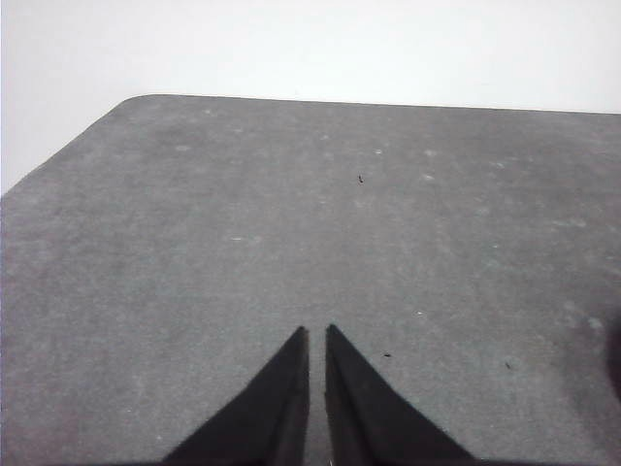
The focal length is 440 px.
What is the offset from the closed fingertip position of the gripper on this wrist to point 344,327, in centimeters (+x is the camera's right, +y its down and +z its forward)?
(1.7, 3.2, 16.3)

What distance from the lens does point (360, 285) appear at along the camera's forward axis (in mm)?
323

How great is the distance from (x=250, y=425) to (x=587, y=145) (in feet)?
2.120

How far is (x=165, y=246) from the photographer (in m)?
0.354

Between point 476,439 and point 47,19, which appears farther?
point 47,19

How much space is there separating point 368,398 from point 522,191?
43.8cm

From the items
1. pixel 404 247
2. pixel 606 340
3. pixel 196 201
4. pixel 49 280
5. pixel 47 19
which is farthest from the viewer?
pixel 47 19

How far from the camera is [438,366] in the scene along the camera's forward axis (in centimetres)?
26.3

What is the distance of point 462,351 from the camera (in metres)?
0.274

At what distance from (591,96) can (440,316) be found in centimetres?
59.7

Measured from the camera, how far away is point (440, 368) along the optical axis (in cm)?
26.2

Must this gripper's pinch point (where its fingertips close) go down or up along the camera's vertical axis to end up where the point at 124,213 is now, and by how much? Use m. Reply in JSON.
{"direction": "up", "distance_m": 0.048}

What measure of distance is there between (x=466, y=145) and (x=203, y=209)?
35.3cm

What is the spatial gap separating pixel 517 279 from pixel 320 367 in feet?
0.578

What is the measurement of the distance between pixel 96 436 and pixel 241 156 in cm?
34.7

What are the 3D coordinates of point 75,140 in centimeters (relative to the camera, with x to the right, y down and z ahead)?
(-29.0, -11.2, 53.0)

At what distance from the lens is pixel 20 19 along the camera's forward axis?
0.627 meters

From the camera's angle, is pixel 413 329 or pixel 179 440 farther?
pixel 413 329

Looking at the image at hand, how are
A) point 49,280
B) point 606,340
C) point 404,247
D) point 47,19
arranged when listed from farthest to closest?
point 47,19, point 404,247, point 49,280, point 606,340

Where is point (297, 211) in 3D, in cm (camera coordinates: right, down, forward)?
(-1.9, -2.1, 41.0)

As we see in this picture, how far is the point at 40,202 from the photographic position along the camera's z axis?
1.323 ft

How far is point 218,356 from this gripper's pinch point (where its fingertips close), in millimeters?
157

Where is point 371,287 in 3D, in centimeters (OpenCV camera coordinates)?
(3.9, 4.0, 32.1)

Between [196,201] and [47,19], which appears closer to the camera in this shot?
[196,201]

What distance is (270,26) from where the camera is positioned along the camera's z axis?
25.18 inches

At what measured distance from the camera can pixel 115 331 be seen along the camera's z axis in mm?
275

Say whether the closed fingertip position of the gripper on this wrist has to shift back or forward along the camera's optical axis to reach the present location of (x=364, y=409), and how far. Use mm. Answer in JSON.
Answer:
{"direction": "back", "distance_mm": 43}
